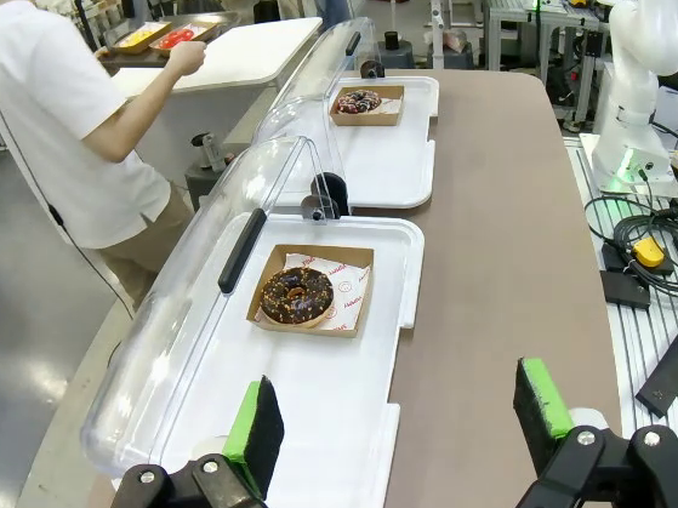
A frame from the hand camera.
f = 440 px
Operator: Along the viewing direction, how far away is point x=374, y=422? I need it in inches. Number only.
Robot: 17.3
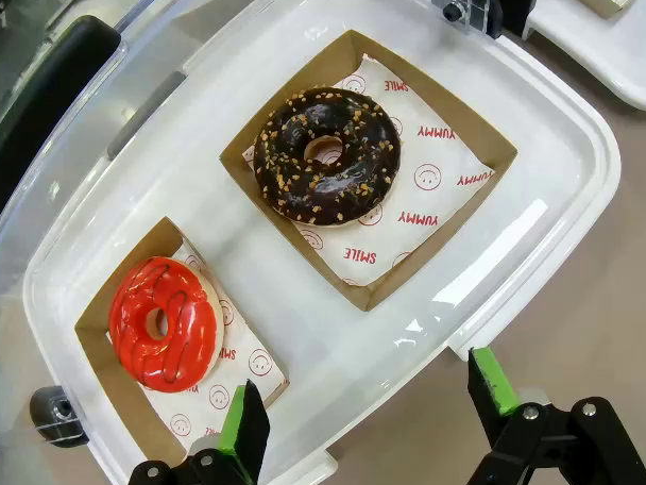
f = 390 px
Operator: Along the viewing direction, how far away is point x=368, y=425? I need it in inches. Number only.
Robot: 9.2
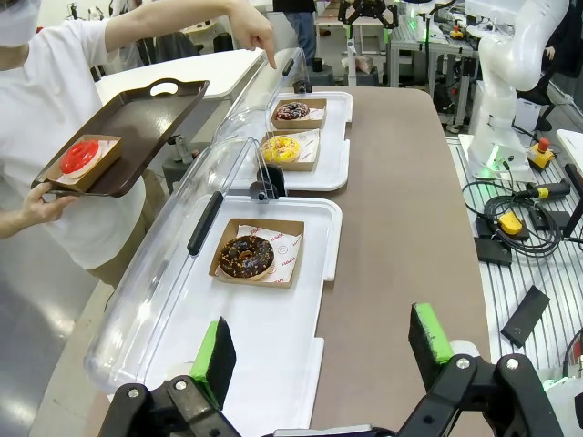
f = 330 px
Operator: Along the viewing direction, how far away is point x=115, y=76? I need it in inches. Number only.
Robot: 65.5
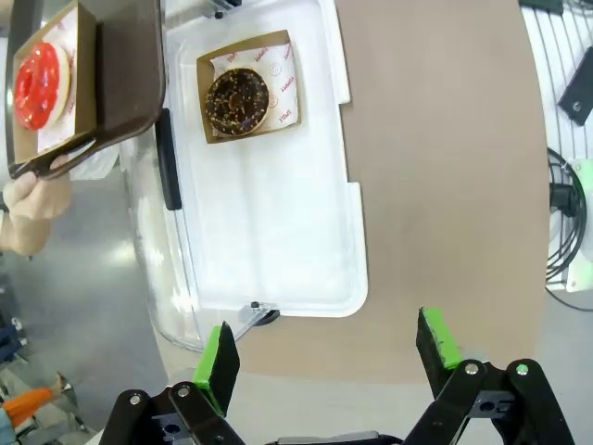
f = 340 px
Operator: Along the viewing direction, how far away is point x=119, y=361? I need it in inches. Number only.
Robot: 79.8
